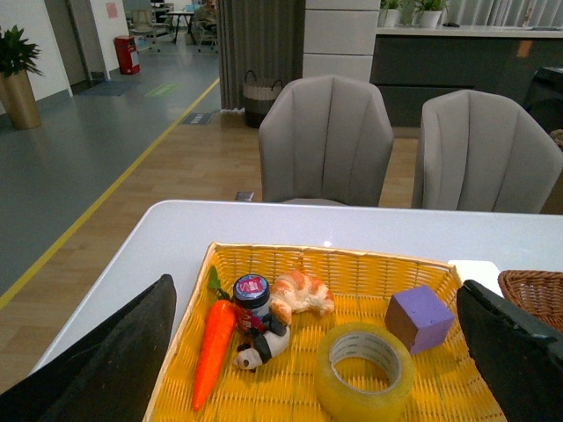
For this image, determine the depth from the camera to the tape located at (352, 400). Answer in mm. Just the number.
357

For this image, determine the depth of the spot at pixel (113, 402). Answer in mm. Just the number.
71

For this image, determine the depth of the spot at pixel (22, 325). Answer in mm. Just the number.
1338

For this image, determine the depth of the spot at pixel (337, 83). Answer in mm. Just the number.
1019

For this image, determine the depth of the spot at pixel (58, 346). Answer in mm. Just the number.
473

